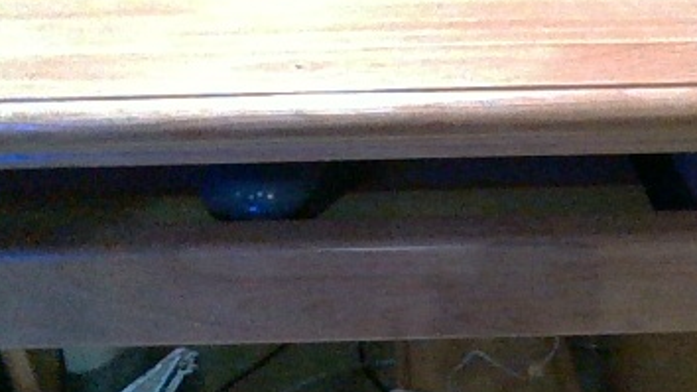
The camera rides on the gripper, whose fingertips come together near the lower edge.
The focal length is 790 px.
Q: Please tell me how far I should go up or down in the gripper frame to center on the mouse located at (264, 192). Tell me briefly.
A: Go 7.7 centimetres down.
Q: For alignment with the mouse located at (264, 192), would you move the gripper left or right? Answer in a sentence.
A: To reach the mouse located at (264, 192), the hand has to go left.
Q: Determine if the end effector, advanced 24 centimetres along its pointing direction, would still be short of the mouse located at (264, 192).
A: nope
